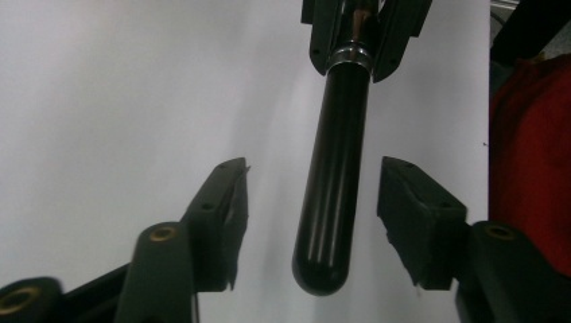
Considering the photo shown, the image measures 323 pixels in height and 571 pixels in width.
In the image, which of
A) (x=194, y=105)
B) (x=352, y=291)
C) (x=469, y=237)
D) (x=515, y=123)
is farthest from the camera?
(x=515, y=123)

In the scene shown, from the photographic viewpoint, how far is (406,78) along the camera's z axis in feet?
0.627

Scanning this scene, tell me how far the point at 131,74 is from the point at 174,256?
0.161 metres

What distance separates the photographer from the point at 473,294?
0.063 m

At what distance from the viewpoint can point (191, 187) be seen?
16.1cm

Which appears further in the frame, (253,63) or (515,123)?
(515,123)

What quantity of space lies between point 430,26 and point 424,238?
0.627 ft

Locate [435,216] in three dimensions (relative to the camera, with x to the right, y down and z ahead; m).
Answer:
(0.035, 0.013, 0.068)

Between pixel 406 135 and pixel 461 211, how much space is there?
0.118 meters

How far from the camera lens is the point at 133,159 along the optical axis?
0.165 meters

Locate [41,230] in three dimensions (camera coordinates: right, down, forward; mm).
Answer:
(-127, 36, 150)

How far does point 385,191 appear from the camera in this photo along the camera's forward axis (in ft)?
0.309

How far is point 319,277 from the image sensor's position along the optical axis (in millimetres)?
77

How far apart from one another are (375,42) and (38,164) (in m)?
0.185

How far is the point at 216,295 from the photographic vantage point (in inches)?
5.74

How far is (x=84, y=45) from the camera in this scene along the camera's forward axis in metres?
0.186
